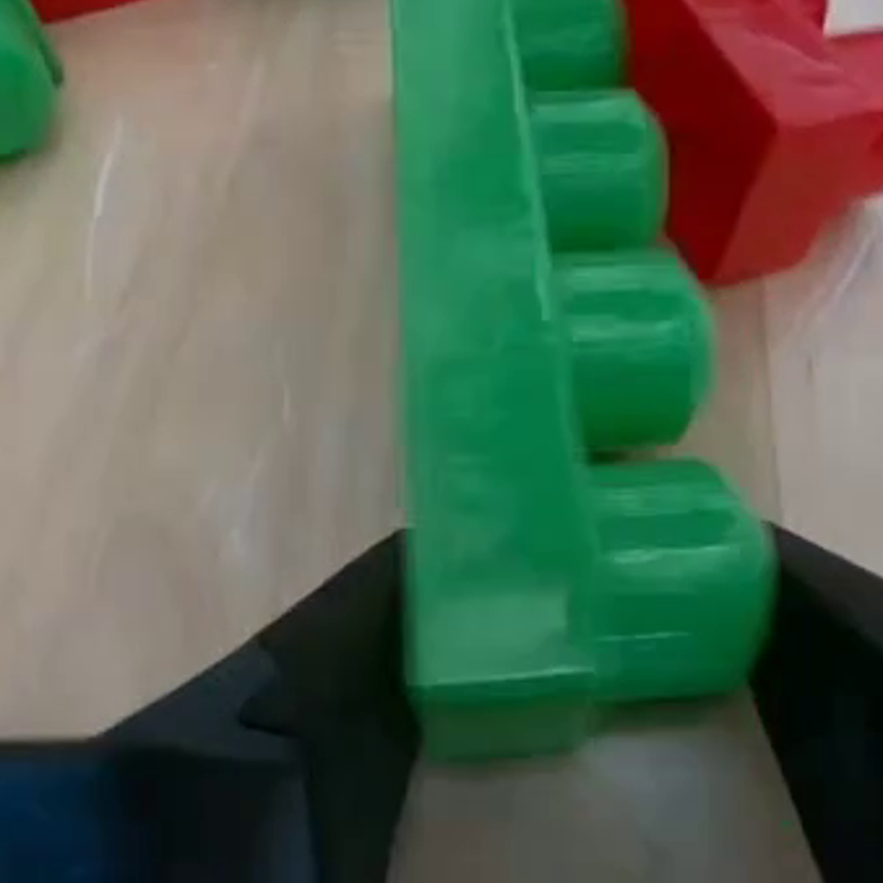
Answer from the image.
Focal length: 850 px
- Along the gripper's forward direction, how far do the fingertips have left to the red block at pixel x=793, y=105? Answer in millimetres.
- 28 mm
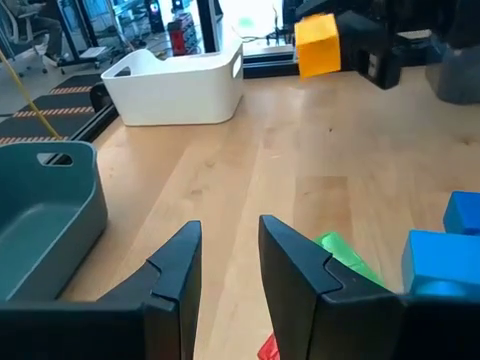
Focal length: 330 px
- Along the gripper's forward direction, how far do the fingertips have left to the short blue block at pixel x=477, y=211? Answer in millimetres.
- 101 mm
